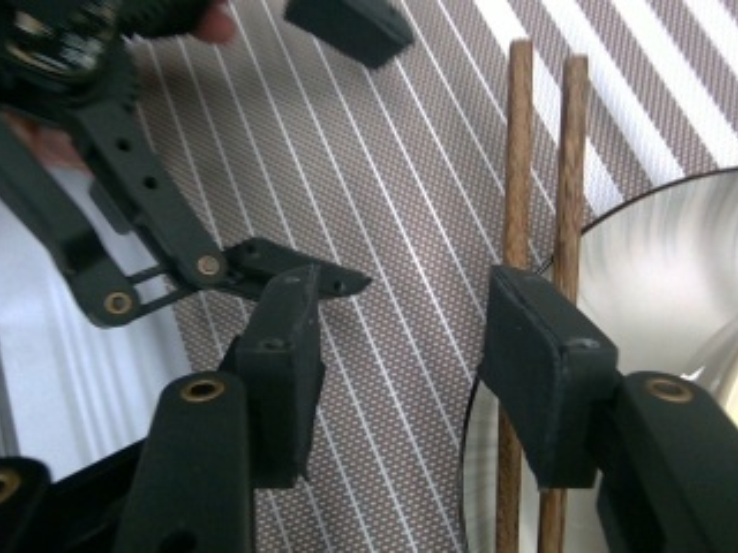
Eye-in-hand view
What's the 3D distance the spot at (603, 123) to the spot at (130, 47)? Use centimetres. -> 19.3 centimetres
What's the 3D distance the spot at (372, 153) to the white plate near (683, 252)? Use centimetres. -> 10.9 centimetres
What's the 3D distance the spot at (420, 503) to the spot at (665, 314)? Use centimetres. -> 9.8 centimetres
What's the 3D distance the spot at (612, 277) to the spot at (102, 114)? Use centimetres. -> 14.6 centimetres
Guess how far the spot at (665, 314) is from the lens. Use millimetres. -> It's roughly 157 millimetres from the lens.
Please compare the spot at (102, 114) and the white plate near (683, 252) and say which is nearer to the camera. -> The spot at (102, 114), I think.
